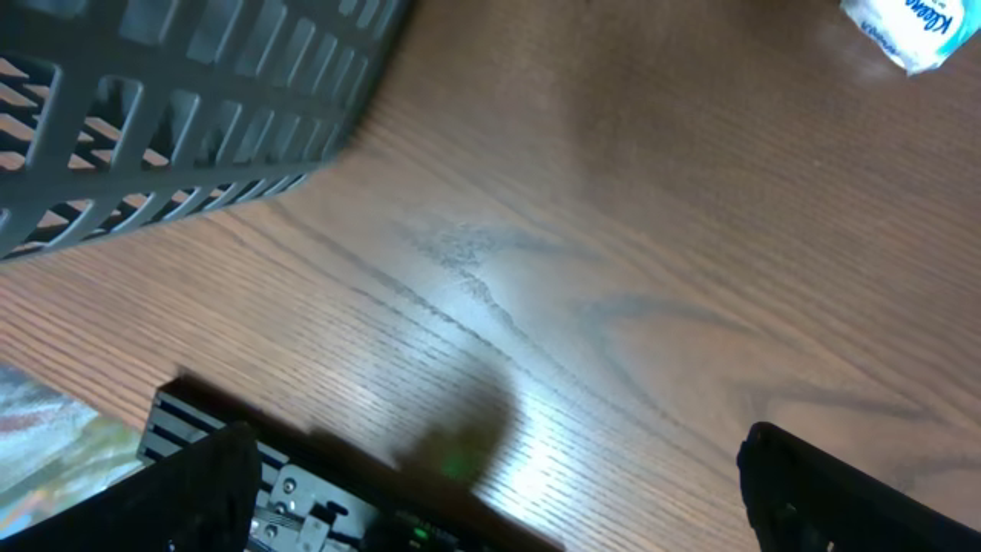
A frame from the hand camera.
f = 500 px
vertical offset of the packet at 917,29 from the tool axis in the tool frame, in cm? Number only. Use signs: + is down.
-7
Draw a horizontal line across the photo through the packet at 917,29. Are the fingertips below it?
yes
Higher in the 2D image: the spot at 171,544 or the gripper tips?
the gripper tips
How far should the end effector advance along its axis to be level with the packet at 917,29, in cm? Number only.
19
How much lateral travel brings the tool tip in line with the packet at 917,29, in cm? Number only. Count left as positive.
-20
